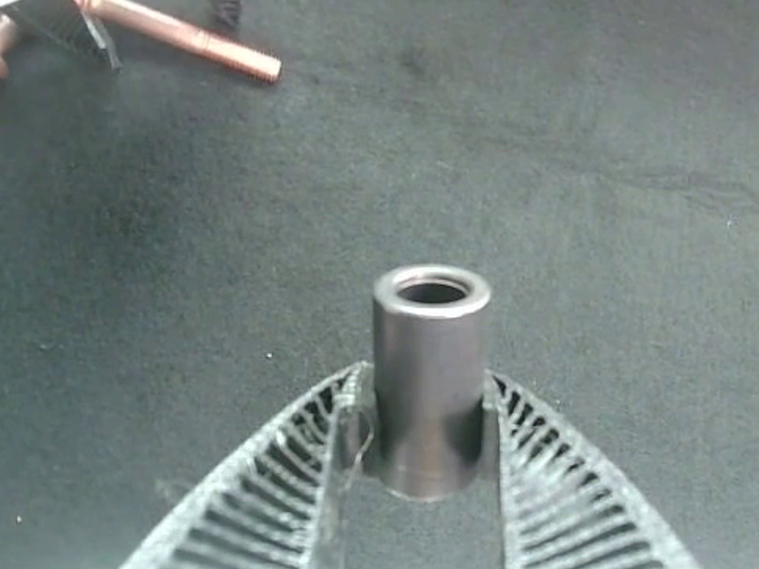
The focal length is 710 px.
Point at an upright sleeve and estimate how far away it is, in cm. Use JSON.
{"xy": [431, 351], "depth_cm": 11.8}
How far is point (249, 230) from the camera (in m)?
0.26
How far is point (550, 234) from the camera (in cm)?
28.9
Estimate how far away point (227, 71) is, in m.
0.28
